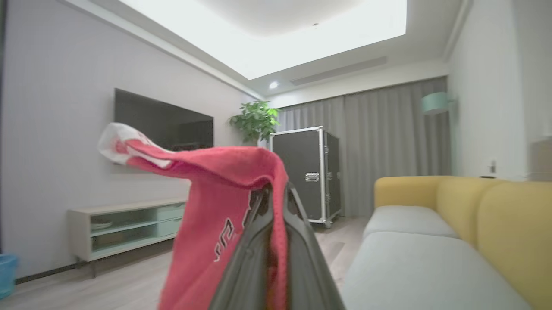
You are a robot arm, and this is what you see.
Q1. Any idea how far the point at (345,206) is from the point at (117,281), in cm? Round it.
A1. 299 centimeters

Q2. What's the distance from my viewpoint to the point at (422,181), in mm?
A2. 2235 millimeters

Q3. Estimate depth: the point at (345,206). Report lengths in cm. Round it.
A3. 344 centimeters

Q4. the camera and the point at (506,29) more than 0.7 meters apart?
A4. yes

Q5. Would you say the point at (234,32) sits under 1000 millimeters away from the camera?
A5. no

